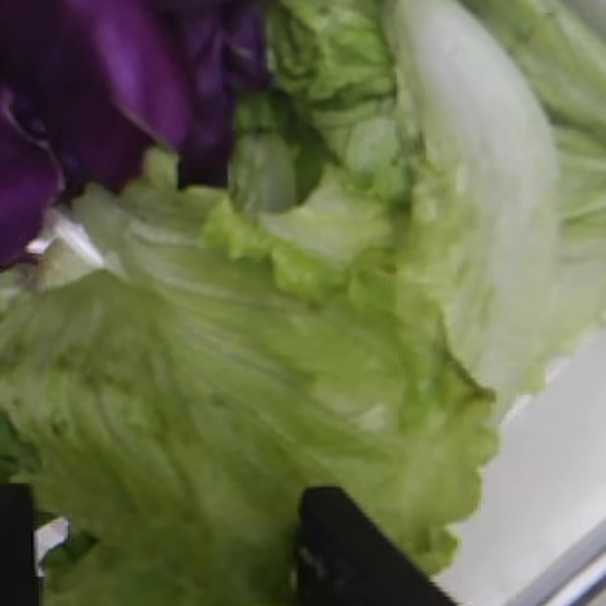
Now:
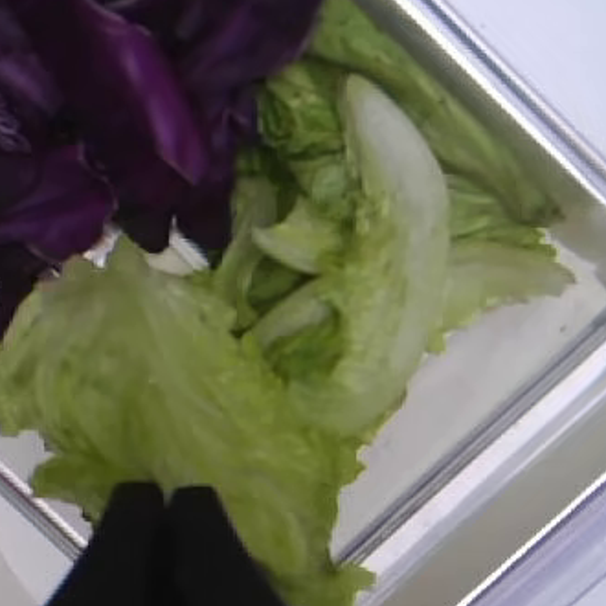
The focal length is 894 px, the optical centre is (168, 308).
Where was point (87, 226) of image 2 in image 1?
[22, 214]
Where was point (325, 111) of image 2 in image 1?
[368, 34]
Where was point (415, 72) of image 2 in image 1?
out of view
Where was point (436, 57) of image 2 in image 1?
out of view
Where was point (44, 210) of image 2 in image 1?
out of view
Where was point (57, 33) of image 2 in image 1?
out of view
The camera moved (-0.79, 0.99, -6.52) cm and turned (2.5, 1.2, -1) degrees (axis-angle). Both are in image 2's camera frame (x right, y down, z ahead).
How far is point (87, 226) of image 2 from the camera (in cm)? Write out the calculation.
Same point in image 1: (22, 214)
Lens distortion: small
Corrected for the turn = (22, 214) rotated by (-2.5, -1.2, 1) degrees = (5, 250)
Disparity in x = 5 − 87 = -82 px
Pixels from centre = 5 − 168 = -163 px
Depth = (focal length × move right − pixels from centre × move ahead) / disparity = (894 × (-0.79) − (-163) × (-6.52)) / (-82) = (-706.26 − 1062.76) / (-82) = -1769.02 / (-82) = 21.6 cm
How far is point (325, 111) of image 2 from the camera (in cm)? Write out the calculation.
Same point in image 1: (368, 34)
Lens distortion: small
Corrected for the turn = (368, 34) rotated by (-2.5, -1.2, 1) degrees = (350, 81)
Disparity in y = 81 − 111 = -30 px
Pixels from centre = 81 − 308 = -227 px
Depth = (focal length × move down − pixels from centre × move ahead) / disparity = (894 × 0.99 − (-227) × (-6.52)) / (-30) = (885.06 − 1480.04) / (-30) = -594.98 / (-30) = 19.8 cm
